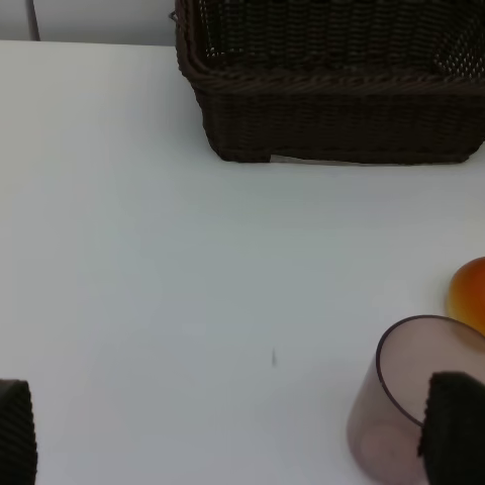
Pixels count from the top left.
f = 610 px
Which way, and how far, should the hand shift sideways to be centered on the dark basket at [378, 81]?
Approximately 12.5cm right.
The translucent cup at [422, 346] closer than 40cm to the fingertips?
yes
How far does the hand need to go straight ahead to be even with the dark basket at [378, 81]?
Still 37.8cm.
